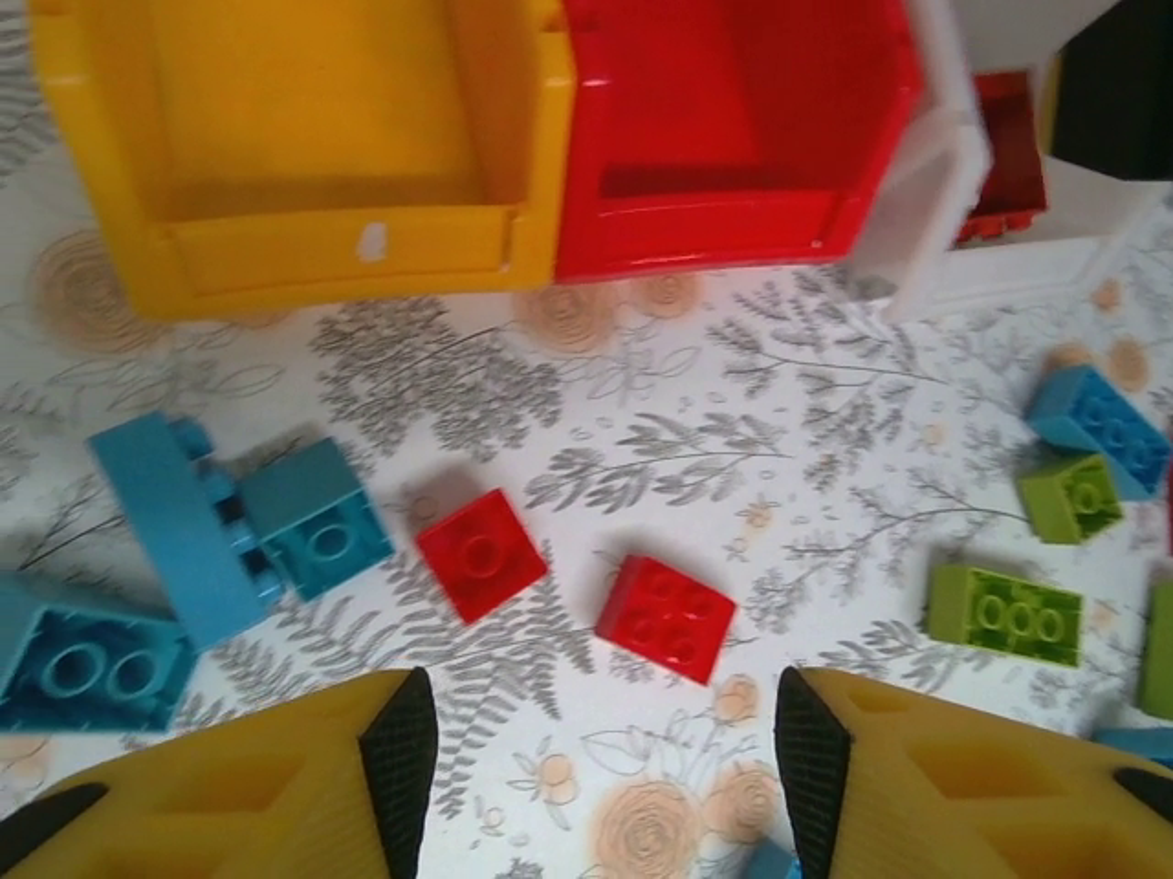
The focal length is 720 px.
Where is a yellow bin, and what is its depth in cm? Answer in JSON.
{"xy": [275, 147], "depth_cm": 23.6}
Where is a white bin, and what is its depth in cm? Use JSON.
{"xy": [935, 202], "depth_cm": 24.9}
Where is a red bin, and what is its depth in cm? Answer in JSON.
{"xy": [734, 129], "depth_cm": 29.5}
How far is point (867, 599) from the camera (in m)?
0.29
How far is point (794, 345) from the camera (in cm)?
29.6
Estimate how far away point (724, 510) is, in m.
0.28
